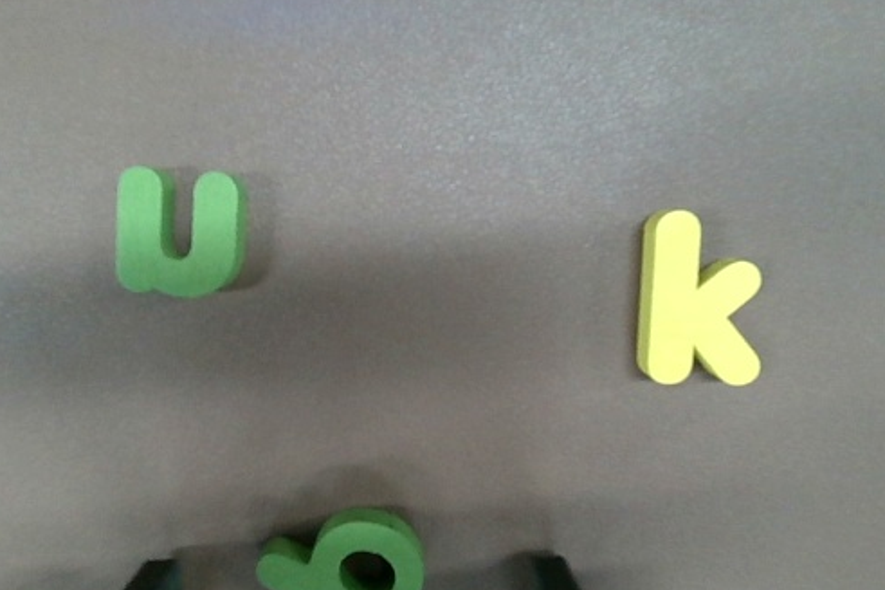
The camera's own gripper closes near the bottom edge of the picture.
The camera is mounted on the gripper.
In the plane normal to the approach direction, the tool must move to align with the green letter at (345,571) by 0.1cm to the left and 1.0cm up.
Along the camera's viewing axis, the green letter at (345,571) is 14.6cm out.
